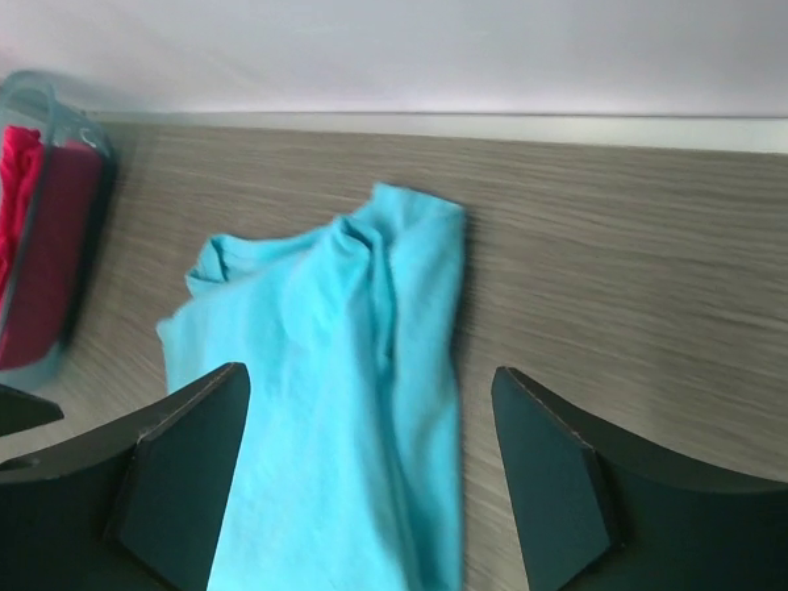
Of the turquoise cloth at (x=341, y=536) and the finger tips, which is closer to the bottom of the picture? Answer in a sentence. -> The turquoise cloth at (x=341, y=536) is closer to the bottom edge than the finger tips.
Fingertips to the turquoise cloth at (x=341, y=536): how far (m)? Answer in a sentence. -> Measured at the fingertips, my distance to the turquoise cloth is 0.107 m.
